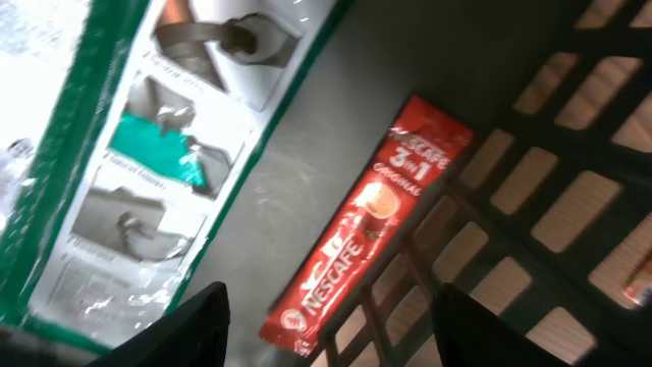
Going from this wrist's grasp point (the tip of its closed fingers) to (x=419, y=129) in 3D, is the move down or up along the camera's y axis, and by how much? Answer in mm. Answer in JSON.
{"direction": "up", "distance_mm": 59}

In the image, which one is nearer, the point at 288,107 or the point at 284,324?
the point at 288,107

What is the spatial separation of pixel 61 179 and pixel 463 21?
19.1cm

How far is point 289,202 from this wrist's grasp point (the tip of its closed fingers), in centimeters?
7.8

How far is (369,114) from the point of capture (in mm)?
153

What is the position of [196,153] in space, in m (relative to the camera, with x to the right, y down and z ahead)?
(-0.061, -0.014, 0.152)

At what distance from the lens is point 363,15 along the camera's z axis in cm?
13.9

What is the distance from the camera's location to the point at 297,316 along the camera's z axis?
18.1 centimetres

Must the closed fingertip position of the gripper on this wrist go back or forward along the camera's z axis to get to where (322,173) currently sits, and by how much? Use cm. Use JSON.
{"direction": "forward", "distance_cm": 6.7}

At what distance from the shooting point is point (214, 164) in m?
0.155

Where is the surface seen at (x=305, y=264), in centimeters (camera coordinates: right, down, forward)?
(-1.2, 4.3, 17.6)

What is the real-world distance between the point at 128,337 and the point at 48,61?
149 millimetres

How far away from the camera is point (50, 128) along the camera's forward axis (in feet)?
0.454

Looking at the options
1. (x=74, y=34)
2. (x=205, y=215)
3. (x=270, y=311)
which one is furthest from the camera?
(x=270, y=311)

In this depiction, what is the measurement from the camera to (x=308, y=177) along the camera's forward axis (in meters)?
0.163

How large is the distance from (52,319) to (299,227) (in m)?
0.144

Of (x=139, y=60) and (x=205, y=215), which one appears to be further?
(x=205, y=215)

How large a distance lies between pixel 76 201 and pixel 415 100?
6.40 inches

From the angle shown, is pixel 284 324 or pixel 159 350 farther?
pixel 284 324

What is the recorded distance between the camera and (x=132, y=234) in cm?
16.3

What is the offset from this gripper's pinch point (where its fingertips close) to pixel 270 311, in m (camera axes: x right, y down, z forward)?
(-0.032, 0.039, 0.093)

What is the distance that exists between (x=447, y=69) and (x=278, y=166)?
0.089m

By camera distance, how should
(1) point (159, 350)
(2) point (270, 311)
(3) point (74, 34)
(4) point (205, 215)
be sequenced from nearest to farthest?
1. (1) point (159, 350)
2. (3) point (74, 34)
3. (4) point (205, 215)
4. (2) point (270, 311)

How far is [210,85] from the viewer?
0.464 feet

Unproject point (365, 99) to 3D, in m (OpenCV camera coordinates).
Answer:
(0.017, -0.038, 0.151)

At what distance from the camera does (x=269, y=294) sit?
184 mm
